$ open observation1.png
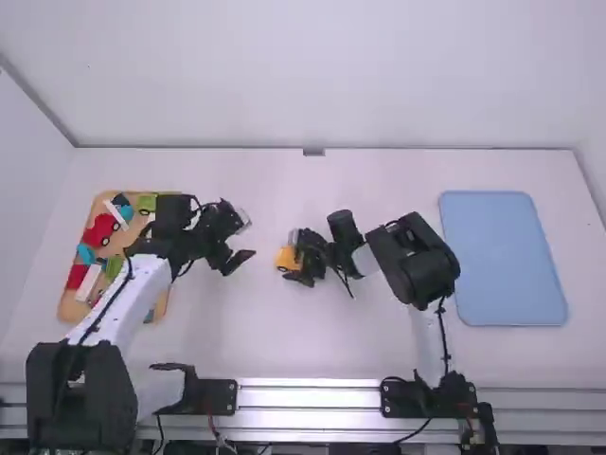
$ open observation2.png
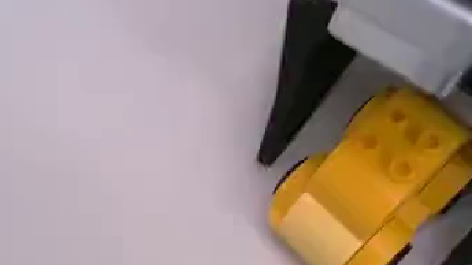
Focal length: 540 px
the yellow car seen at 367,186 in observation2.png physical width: 5 cm
